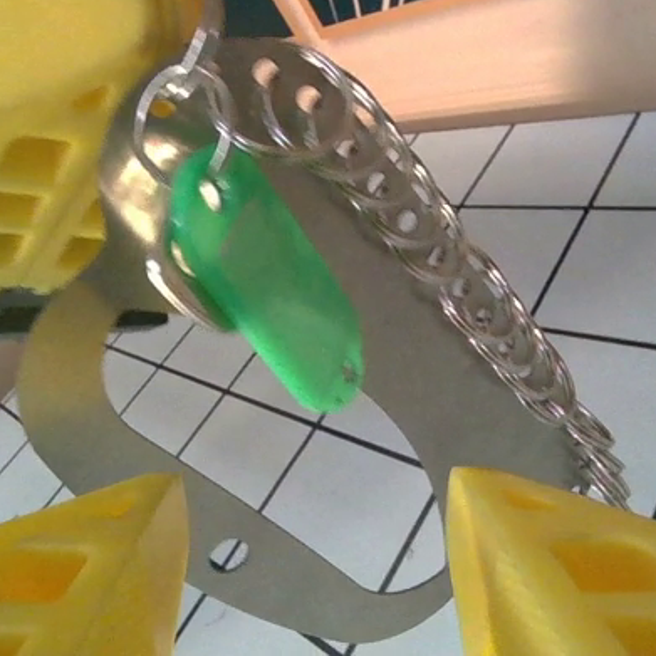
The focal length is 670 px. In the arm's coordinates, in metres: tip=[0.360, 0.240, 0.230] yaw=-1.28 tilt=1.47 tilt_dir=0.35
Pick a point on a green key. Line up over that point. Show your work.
Green key: pixel (270, 279)
Spot straight below the gripper: below the picture
Error right in the picture ≈ 0.005 m
Error up in the picture ≈ 0.027 m
Picture right, in the arm's axes = (cos(yaw), sin(yaw)) = (cos(-1.28), sin(-1.28)) = (0.287, -0.958)
Picture up, in the arm's axes = (-sin(yaw), cos(yaw)) = (0.958, 0.287)
Move = error right * picture right + error up * picture up = 0.005 * (0.287, -0.958) + 0.027 * (0.958, 0.287) = (0.027, 0.003) m
New position = tip + move = (0.360, 0.240) + (0.027, 0.003) = (0.387, 0.243) m
Length of the move = sqrt(0.027^2 + 0.003^2) = 0.027 m
Lined up before the move (within 0.02 m)? 0.027 >= 0.02, so no
